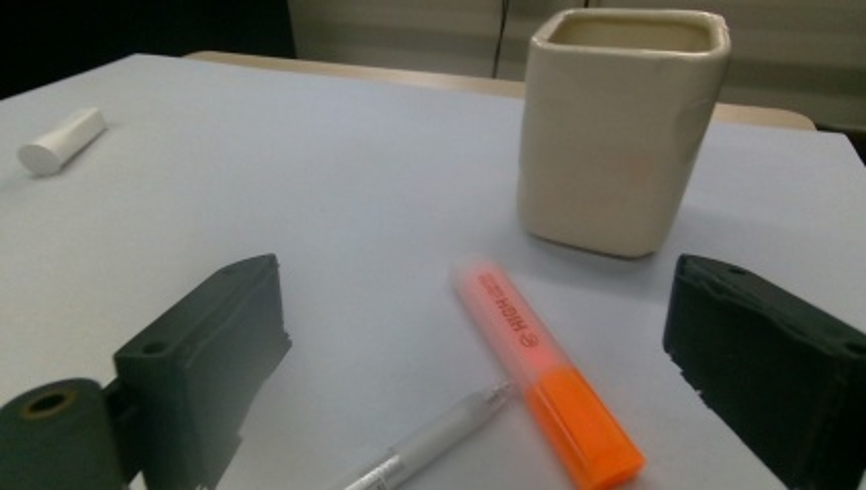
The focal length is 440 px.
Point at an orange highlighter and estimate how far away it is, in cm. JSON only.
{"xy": [546, 380], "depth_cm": 17.1}
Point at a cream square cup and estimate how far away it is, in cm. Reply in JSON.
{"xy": [617, 127], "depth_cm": 19.1}
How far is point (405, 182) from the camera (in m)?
0.314
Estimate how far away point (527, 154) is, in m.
0.221
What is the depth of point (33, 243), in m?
0.277
